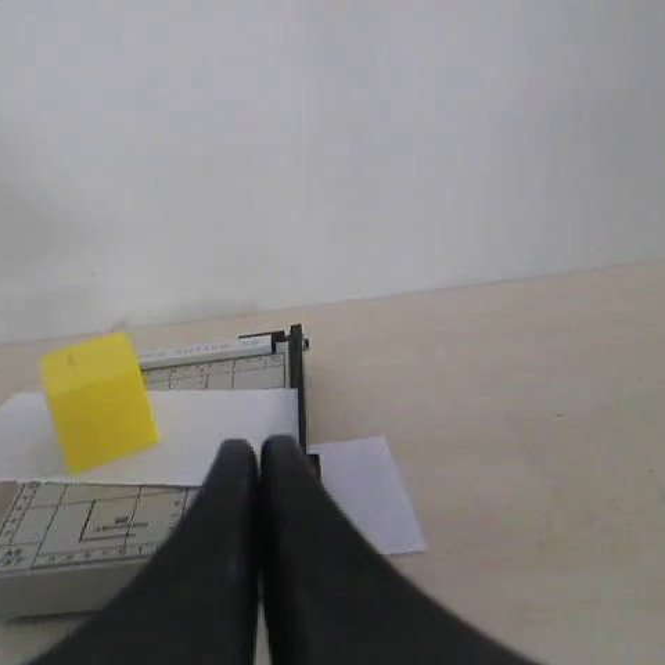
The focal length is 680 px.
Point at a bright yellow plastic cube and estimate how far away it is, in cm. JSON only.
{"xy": [93, 381], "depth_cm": 42.9}
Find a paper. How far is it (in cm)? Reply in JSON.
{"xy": [15, 446], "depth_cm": 48.7}
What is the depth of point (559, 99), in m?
0.582
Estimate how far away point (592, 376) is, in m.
0.507
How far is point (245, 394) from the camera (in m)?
0.498
